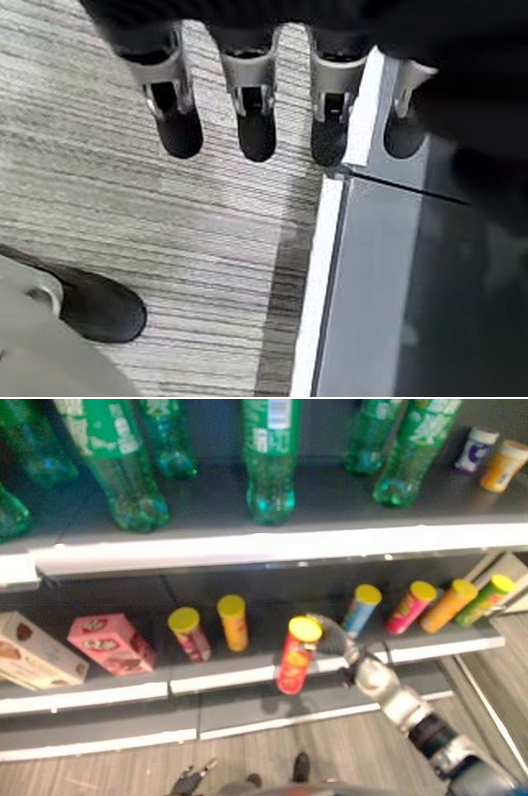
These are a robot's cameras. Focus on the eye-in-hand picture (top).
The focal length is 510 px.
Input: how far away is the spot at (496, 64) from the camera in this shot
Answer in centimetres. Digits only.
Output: 5
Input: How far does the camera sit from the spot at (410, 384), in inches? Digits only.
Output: 21
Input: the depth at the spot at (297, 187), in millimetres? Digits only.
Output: 677
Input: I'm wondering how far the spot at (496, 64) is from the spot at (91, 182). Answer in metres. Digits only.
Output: 0.61
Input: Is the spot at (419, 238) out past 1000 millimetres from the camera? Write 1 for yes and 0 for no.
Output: 0
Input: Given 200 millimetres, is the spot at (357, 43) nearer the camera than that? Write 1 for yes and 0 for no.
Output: 1
